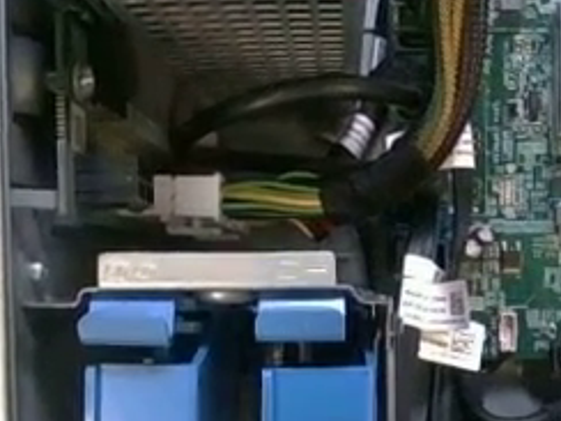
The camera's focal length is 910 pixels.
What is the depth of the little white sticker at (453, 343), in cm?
25.8
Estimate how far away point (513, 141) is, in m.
0.300
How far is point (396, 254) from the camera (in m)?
0.266
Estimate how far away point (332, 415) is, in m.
0.168
